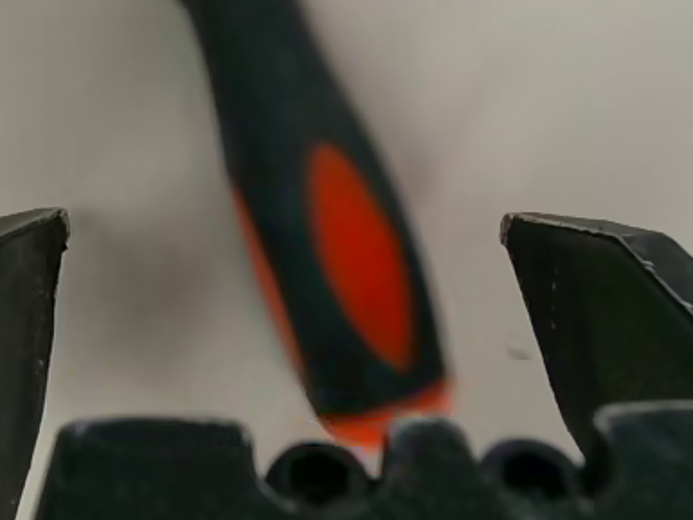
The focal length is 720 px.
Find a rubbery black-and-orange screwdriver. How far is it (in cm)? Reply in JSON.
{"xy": [303, 216], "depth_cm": 10.2}
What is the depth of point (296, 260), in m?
0.102
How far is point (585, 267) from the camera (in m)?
0.082
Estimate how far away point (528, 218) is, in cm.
9.5
